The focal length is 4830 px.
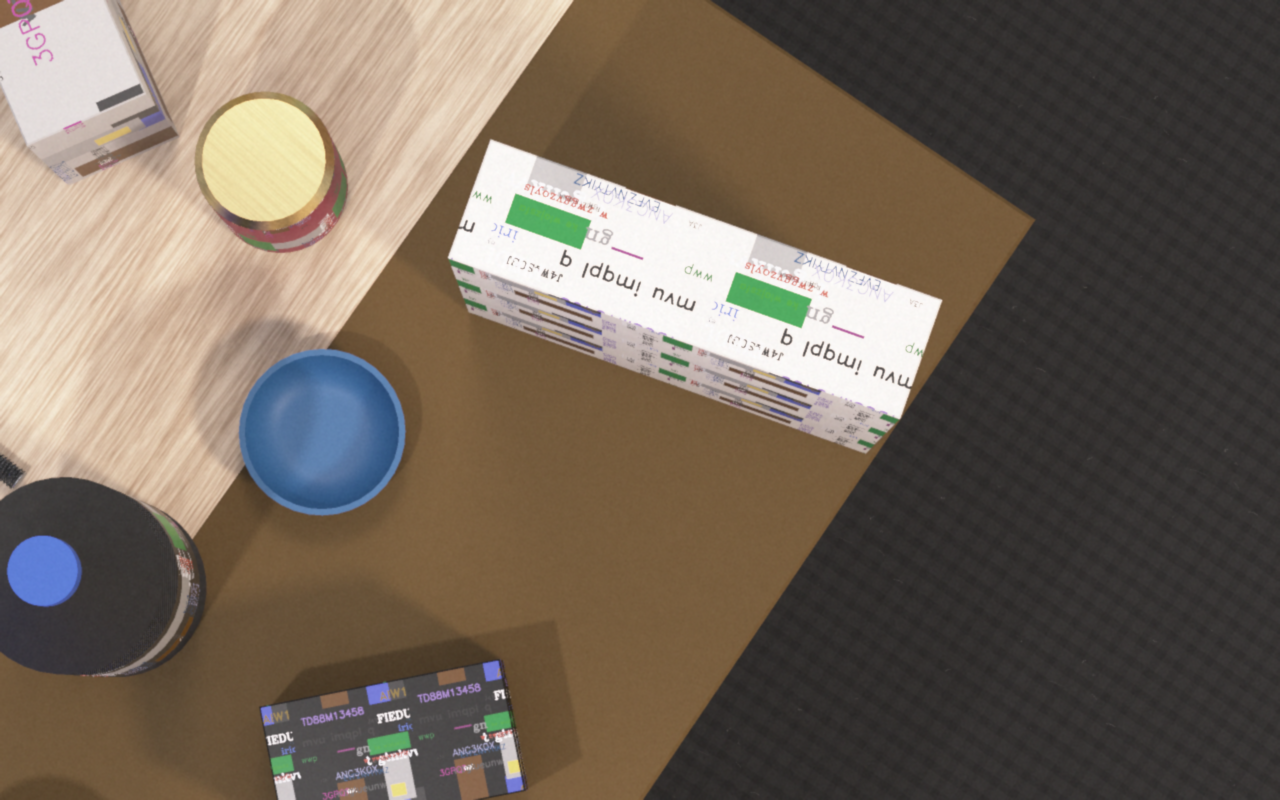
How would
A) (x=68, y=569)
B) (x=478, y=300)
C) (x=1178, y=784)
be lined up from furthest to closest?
(x=1178, y=784) → (x=478, y=300) → (x=68, y=569)

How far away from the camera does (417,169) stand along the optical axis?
2.397 metres

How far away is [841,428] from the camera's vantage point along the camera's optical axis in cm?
227.8

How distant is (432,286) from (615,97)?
131 mm

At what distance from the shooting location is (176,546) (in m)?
2.255

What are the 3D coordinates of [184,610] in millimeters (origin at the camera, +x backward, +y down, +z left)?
(-2284, 99, 215)

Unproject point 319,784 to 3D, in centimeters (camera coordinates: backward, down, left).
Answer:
(-230.7, 18.4, 15.3)

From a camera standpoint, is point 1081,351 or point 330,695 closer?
point 330,695

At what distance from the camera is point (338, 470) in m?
2.383

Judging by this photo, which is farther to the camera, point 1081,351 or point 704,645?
point 1081,351

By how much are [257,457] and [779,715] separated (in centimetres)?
73.3

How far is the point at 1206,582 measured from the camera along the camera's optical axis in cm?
303.8

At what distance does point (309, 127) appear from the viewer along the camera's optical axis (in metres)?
2.275

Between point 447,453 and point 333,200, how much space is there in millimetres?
148

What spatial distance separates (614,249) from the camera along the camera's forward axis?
82.69 inches

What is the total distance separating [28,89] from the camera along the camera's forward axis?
7.302ft

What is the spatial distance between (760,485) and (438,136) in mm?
236
